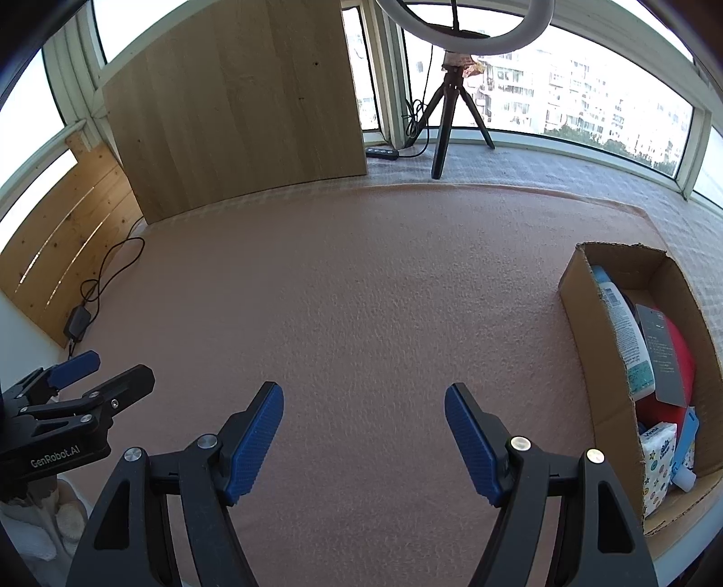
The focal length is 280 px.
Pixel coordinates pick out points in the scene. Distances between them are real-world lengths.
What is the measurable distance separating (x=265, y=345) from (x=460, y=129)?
54.5 cm

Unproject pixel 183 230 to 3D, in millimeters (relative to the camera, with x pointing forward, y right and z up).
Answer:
(444, -350, 163)

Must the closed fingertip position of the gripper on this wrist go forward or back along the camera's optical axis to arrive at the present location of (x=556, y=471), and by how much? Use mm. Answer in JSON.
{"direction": "back", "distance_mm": 71}

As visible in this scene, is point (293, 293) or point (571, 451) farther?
point (293, 293)

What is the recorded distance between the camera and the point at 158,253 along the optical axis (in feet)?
1.379

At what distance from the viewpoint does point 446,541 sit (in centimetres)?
14.4

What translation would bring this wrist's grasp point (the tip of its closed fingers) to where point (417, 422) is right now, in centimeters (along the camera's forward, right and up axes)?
(7.2, 4.1, -4.7)

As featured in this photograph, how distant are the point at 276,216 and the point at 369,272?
0.197 meters

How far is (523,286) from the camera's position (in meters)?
0.253

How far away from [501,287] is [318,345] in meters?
0.189

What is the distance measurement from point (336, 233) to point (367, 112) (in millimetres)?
335

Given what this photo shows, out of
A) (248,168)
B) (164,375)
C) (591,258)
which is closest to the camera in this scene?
(591,258)

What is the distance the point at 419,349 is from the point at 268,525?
19.8cm

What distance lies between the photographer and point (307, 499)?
0.177 m

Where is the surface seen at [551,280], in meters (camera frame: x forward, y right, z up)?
(0.251, 0.204, 0.036)

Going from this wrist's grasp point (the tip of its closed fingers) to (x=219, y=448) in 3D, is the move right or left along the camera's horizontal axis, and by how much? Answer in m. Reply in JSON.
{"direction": "left", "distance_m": 0.043}

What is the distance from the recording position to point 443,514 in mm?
157

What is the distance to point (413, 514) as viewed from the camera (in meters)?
0.161

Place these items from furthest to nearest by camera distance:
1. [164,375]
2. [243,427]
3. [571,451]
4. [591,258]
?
[164,375] → [591,258] → [571,451] → [243,427]

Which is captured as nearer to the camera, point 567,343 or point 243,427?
point 243,427

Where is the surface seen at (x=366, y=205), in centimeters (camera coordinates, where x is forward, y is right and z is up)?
(36.7, 0.4, 15.1)

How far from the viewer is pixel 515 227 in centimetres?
30.2

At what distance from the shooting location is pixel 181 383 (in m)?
0.252

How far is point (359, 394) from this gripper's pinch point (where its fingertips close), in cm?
9.7

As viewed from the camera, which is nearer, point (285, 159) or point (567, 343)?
point (567, 343)

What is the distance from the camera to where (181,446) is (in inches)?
8.30

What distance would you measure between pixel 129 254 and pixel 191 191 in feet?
0.676
